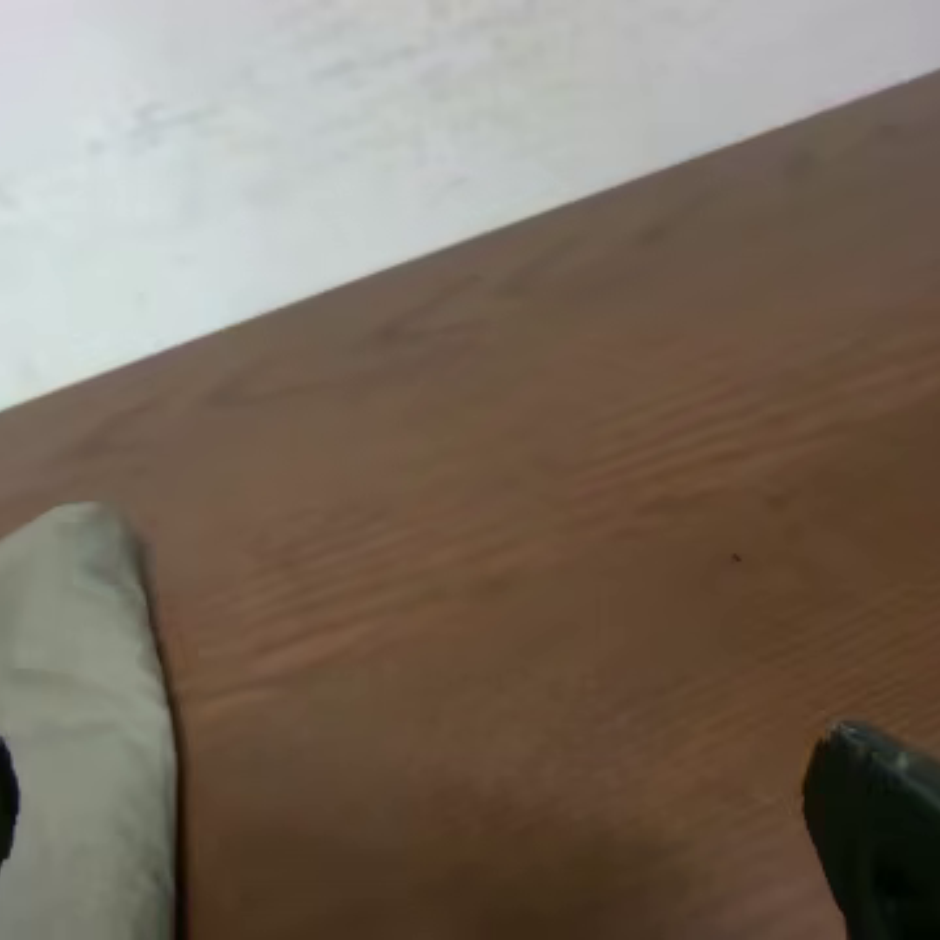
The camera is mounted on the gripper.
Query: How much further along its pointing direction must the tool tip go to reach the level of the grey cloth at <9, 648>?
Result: 20.0 cm
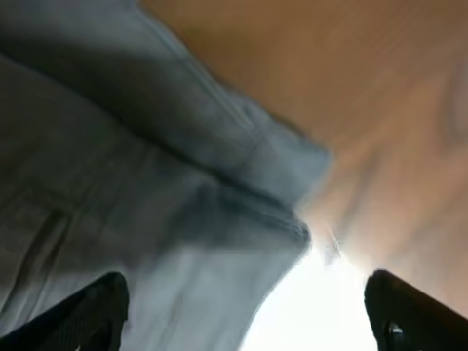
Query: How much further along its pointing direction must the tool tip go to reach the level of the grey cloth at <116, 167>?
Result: 8.0 cm
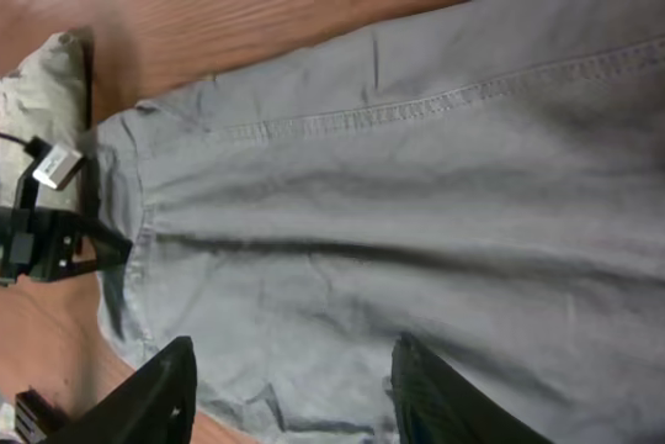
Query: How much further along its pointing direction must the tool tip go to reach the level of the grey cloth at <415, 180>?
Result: 14.5 cm
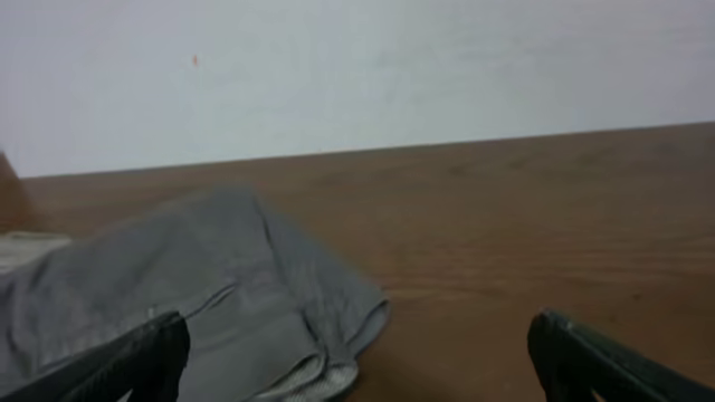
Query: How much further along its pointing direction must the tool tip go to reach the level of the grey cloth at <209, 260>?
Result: 16.9 cm
